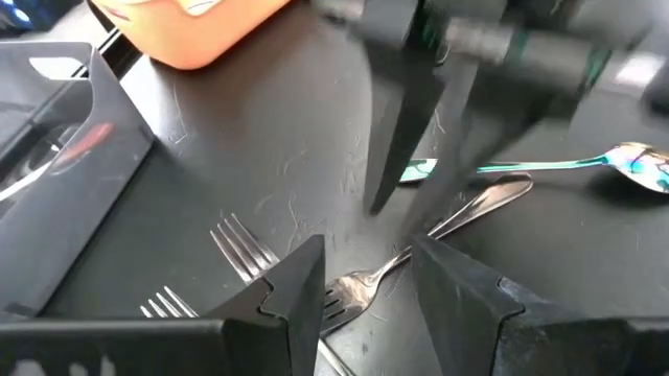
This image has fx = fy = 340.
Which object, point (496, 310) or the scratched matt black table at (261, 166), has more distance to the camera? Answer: It would be the scratched matt black table at (261, 166).
